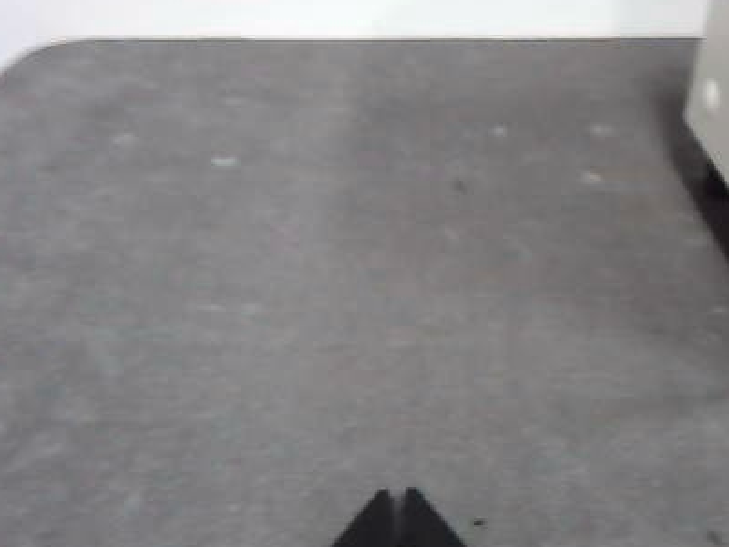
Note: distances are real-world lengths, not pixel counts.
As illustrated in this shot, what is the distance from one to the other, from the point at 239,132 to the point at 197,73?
12.4 centimetres

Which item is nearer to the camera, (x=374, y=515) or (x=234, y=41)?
(x=374, y=515)

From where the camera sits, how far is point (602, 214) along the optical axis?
17.24 inches

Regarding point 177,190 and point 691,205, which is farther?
point 177,190

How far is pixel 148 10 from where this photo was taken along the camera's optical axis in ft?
2.317

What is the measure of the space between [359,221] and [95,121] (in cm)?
23.1

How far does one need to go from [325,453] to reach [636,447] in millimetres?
111

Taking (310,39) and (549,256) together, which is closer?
(549,256)

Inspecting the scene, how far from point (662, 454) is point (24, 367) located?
250 millimetres

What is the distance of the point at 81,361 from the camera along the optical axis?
1.122 feet

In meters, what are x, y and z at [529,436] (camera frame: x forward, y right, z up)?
(0.296, 0.060, -0.059)

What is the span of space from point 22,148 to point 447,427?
361 mm

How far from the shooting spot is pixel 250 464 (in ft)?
0.947

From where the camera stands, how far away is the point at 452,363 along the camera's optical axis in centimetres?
33.3

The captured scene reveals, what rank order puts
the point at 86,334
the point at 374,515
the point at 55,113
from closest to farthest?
the point at 374,515 → the point at 86,334 → the point at 55,113

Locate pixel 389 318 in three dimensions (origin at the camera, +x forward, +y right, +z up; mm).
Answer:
(362, 11, -20)

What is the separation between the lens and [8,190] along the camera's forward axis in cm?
48.1

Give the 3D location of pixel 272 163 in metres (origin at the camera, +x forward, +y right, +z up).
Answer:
(0.503, -0.055, 0.066)

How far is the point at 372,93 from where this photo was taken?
601 mm

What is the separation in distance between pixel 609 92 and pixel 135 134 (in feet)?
1.072

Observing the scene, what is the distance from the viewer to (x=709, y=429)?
29.6 centimetres

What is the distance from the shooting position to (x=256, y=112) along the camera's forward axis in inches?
22.63

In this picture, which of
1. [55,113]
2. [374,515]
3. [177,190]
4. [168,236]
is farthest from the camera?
[55,113]
